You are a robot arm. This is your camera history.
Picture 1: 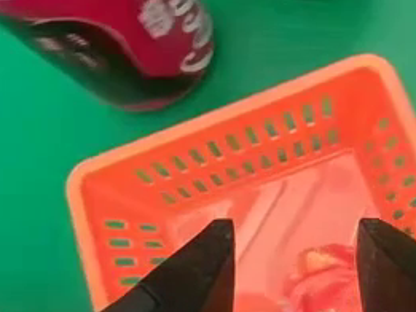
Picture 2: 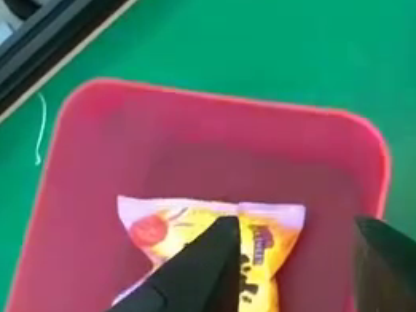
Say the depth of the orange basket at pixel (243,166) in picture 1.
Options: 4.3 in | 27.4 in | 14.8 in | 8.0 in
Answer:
8.0 in
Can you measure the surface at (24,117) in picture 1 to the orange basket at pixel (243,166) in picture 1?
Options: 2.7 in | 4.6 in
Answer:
4.6 in
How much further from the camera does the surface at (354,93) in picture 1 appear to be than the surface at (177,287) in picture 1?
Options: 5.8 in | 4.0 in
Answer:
4.0 in
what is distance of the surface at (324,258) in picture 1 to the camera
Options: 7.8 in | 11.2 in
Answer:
7.8 in
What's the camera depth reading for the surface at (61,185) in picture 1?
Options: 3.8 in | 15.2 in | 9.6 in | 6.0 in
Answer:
9.6 in
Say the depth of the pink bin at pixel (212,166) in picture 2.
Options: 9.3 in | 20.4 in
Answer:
9.3 in
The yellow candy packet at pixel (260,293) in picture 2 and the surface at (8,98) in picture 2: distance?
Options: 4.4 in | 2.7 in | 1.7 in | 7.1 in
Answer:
7.1 in
